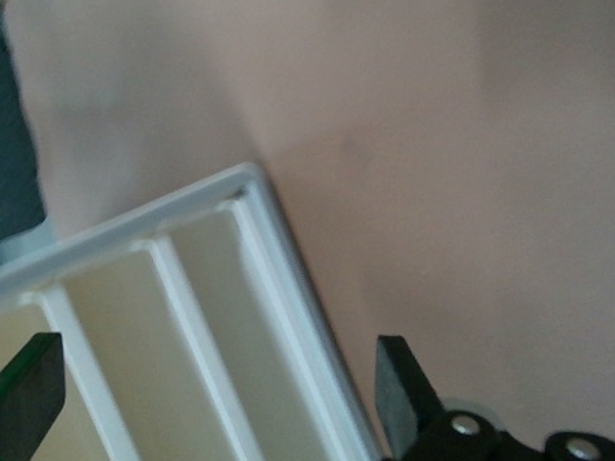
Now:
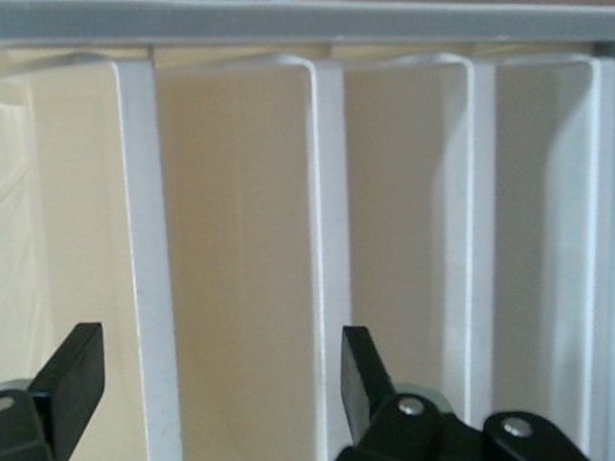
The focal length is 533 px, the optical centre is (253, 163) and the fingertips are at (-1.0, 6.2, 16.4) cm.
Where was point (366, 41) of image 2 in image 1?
[72, 264]
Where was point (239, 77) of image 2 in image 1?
out of view
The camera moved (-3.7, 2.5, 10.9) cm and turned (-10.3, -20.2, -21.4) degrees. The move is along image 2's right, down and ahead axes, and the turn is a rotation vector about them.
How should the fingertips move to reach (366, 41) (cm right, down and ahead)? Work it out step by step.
Same point in image 1: (72, 264)
Lens distortion: small
Without the rotation = (72, 264) rotated by (10.3, 20.2, 21.4) degrees = (258, 131)
Shift in x = 258 - 366 = -108 px
Pixels from centre = 258 - 253 = 5 px
Depth = (focal length * move right - pixels from centre * move ahead) / shift = (533 * (-3.7) - 5 * 10.9) / (-108) = (-1972.1 - 54.5) / (-108) = -2026.6 / (-108) = 18.8 cm
Right of the camera = (x - centre x) * depth / focal length = (366 - 253) * 18.8 / 533 = 4.0 cm
Down from the camera = (y - centre y) * depth / focal length = (41 - 163) * 18.8 / 533 = -4.3 cm
From the fingertips = (right, down, depth) - fingertips = (4.0, -4.3, 18.8) - (-1.0, 6.2, 16.4) = (5.0, -10.5, 2.4) cm
Would closing now pinch that exact spot? no
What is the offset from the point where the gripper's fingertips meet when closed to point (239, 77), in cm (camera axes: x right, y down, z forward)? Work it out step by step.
Same point in image 1: out of view, so can't triangulate
Depth by eye ≈ 20.5 cm
Right of the camera = (x - centre x) * depth / focal length = (239 - 253) * 20.5 / 533 = -0.5 cm
Down from the camera = (y - centre y) * depth / focal length = (77 - 163) * 20.5 / 533 = -3.3 cm
From the fingertips = (right, down, depth) - fingertips = (-0.5, -3.3, 20.5) - (-1.0, 6.2, 16.4) = (0.5, -9.5, 4.1) cm
Would closing now pinch that exact spot? no
